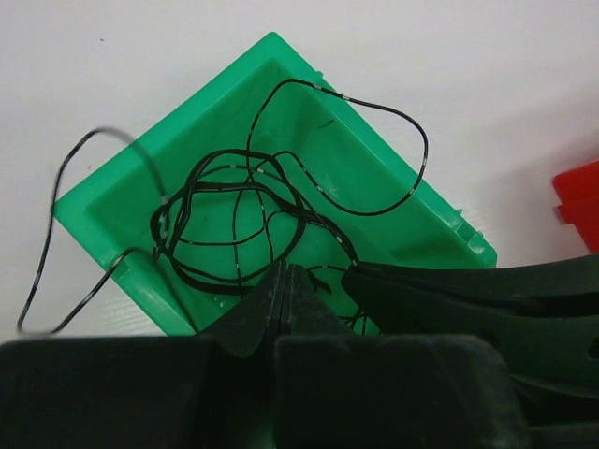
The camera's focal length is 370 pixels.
What is the distance between the camera and the point at (328, 192) (millimeters)?
Answer:
209mm.
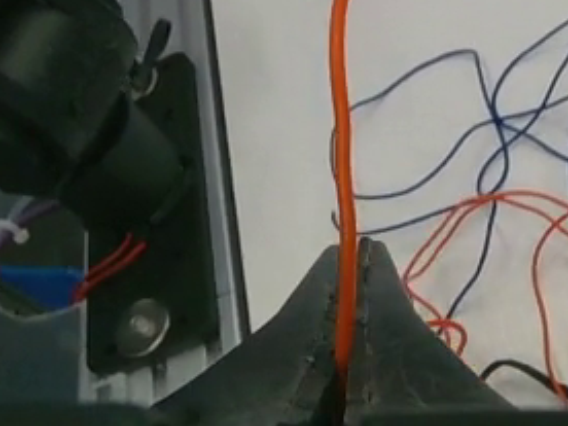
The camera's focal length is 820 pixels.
What is the distance between the camera and the point at (464, 198) (millimeters)?
Answer:
379mm.
